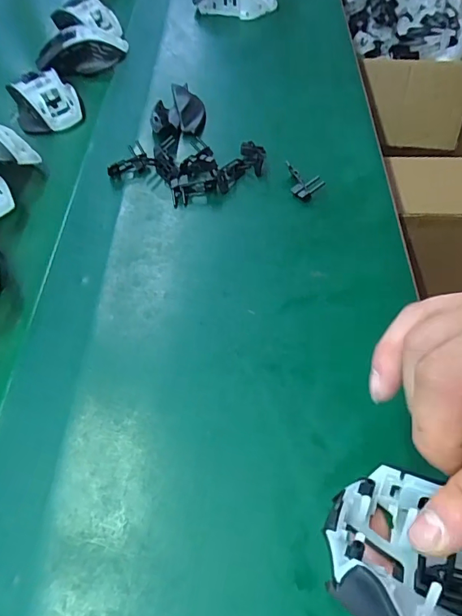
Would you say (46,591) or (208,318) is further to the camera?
(208,318)

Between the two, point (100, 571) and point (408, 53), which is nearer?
point (100, 571)

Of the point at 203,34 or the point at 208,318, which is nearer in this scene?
the point at 208,318

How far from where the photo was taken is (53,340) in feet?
1.092

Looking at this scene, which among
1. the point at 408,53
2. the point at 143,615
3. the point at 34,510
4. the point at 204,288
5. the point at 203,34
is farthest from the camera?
the point at 408,53

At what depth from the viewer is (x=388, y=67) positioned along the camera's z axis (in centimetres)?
109.7

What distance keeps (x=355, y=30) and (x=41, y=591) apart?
127.9cm

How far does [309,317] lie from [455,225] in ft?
1.086

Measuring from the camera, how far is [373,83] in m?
1.173

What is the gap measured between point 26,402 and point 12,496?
64 millimetres

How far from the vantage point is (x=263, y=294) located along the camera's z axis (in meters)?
0.356

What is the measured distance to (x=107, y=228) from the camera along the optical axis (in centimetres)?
40.2

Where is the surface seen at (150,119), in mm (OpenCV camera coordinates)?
(-84, -198, 475)

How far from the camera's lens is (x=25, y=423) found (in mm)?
299

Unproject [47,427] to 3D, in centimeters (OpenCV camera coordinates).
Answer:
(-12.2, 8.0, 29.5)

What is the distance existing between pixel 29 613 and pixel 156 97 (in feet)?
1.566

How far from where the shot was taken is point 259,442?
288 mm

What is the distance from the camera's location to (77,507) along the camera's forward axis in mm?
265

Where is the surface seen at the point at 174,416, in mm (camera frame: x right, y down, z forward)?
(-38, 72, 300)

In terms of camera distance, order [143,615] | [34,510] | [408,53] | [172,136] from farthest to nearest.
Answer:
[408,53]
[172,136]
[34,510]
[143,615]

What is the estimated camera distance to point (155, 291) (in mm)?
359

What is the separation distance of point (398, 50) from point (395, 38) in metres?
0.058

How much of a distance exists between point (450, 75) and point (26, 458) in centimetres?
123.6
